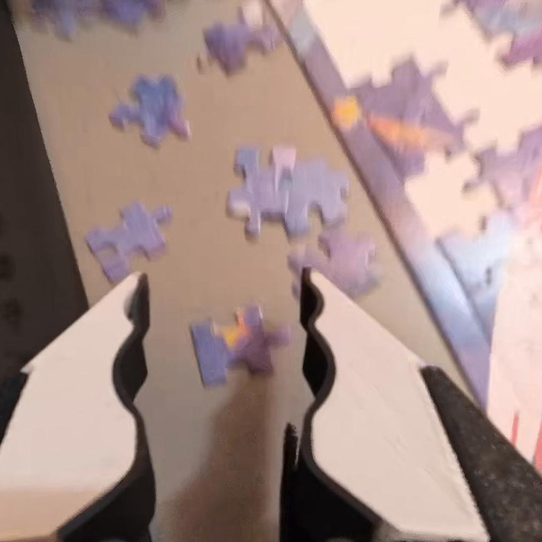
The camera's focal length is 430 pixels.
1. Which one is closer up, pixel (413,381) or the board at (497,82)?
pixel (413,381)
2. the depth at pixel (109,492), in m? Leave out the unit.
0.06
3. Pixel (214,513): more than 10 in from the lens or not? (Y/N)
N.
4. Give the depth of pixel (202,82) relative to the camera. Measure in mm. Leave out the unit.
221
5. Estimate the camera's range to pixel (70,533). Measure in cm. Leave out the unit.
6
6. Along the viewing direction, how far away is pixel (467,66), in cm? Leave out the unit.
21
